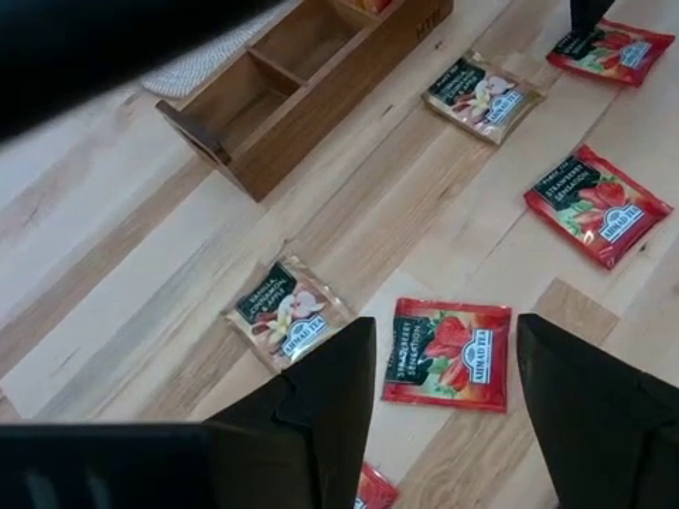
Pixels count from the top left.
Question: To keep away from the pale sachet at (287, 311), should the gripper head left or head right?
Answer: right

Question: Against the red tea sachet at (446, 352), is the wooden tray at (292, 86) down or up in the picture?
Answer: up

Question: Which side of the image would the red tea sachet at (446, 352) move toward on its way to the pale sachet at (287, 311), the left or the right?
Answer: left

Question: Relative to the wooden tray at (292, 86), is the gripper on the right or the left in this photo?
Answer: right

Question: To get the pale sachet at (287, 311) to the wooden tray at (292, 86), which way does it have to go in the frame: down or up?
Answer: up

